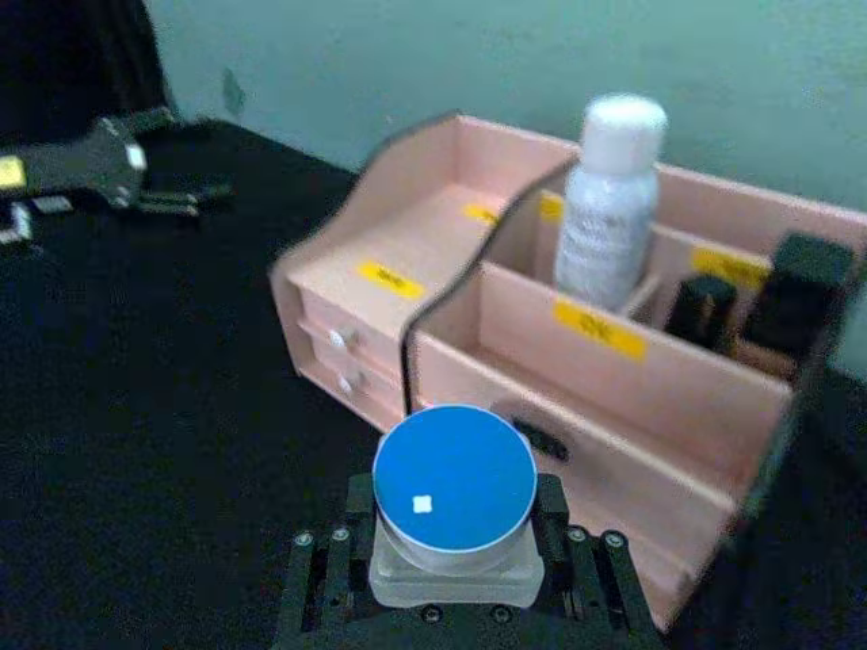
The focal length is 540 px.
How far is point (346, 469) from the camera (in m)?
0.327
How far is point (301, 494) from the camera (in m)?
0.314
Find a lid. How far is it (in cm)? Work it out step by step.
Pixel: (625, 125)
Endpoints: (583, 134), (664, 134)
Apparent size = 664 - 583 = 81 px
Actual size ≈ 3.5 cm
Depth = focal length · actual size / apparent size = 540 · 3.5 / 81 = 23.3 cm
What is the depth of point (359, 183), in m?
0.356
